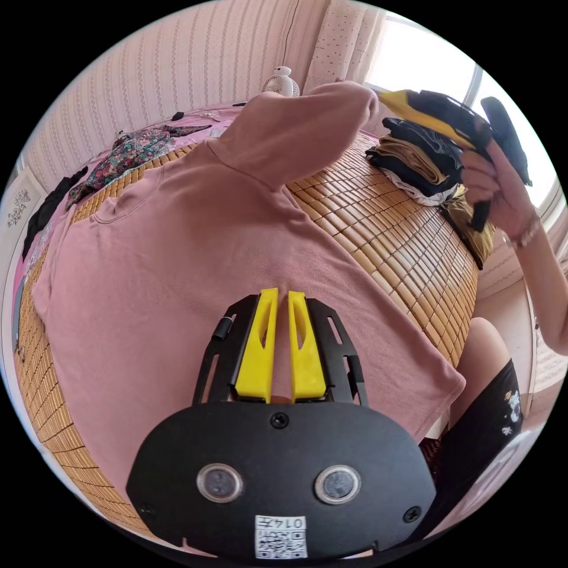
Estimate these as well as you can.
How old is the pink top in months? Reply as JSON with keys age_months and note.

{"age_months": null, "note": "can't tell the age from a photo"}

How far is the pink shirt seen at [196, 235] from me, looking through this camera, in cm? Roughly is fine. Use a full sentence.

In this image, the depth of the pink shirt seen at [196, 235] is roughly 19 centimetres.

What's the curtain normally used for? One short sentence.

It's used to cover a window to block light and give privacy.

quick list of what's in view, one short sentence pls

A pink long-sleeved top, a tiled mat, piles of clothes, a white figurine, a curtain, a window, a person's arm and leg, and two black and yellow grippers.

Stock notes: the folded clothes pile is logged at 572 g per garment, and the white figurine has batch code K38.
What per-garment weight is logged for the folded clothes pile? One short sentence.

The folded clothes pile is logged at 572 g per garment.

